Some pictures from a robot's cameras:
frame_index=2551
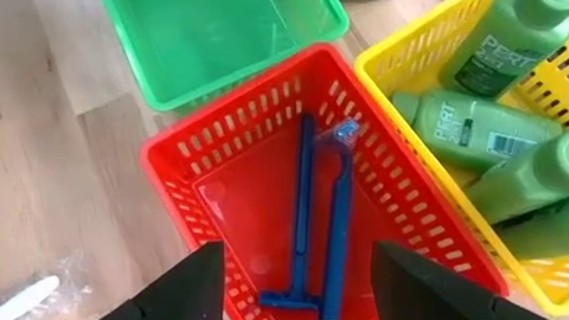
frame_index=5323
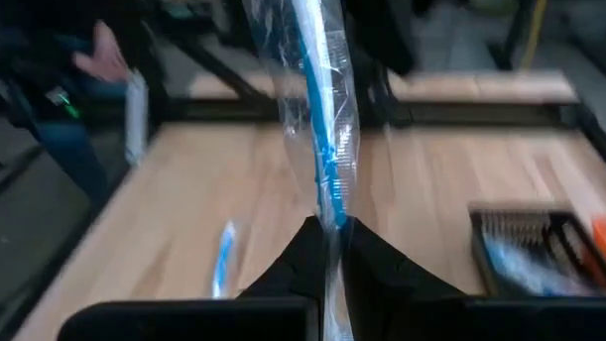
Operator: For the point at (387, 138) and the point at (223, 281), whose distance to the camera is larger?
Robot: My answer is the point at (387, 138).
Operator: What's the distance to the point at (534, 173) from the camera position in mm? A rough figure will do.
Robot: Somewhere near 465 mm.
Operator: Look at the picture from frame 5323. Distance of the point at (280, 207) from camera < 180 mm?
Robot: no
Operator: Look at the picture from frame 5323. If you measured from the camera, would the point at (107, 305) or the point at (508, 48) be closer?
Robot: The point at (107, 305) is closer to the camera.
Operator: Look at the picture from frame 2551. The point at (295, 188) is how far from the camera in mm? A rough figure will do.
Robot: Its depth is about 269 mm.
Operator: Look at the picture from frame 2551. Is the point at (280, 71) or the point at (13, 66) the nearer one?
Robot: I'd say the point at (280, 71).
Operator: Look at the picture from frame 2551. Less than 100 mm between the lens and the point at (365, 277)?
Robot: no
